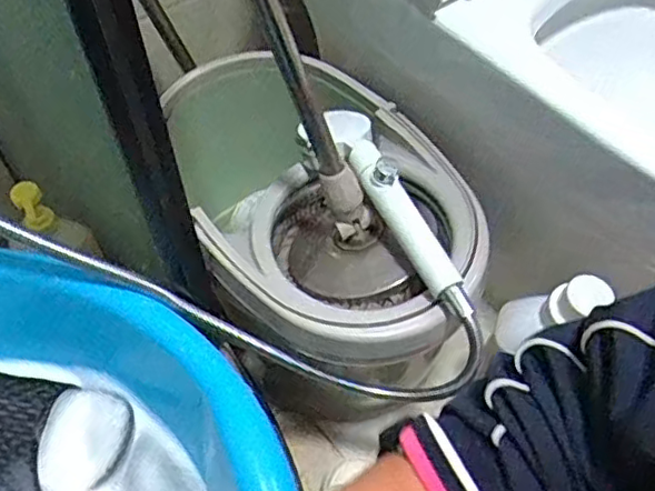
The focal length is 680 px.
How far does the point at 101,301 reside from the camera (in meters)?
0.547

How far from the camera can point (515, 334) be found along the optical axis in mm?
732

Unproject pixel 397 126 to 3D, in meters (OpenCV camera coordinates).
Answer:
(0.083, -0.142, 0.804)

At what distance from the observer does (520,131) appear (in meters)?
0.662

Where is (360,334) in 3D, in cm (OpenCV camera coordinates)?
(3.2, 8.6, 64.7)

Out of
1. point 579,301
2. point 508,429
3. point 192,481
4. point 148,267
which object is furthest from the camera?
point 148,267

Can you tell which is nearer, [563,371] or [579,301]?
[563,371]

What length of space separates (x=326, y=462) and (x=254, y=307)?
268 millimetres

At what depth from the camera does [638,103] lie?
2.768 feet

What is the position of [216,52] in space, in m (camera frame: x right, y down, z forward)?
(-0.171, -0.296, 1.038)

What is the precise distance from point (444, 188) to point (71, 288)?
1.347ft

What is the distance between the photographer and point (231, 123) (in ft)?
2.951

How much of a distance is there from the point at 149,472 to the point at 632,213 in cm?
50.0

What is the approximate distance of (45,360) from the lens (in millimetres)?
612

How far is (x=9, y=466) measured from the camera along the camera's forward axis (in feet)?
1.775

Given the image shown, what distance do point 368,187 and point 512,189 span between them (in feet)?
0.521

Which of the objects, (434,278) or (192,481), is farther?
(434,278)

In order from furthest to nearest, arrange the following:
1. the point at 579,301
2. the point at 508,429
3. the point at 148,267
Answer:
the point at 148,267
the point at 579,301
the point at 508,429

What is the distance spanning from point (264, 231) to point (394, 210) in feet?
0.462

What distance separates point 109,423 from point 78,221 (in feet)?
0.978

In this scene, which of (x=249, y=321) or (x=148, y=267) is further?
(x=148, y=267)

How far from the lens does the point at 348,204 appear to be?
0.693 m

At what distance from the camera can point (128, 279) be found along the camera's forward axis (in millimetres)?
543
